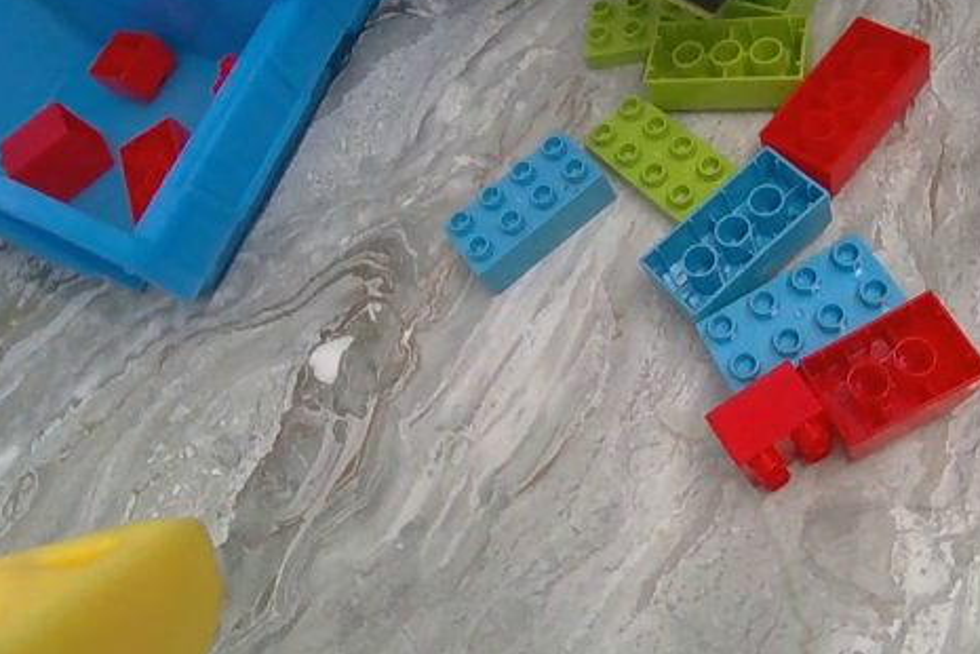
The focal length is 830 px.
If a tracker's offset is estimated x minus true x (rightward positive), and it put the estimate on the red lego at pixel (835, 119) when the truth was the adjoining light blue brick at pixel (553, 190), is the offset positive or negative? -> positive
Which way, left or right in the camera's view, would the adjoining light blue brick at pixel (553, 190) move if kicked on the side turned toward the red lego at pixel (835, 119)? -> left
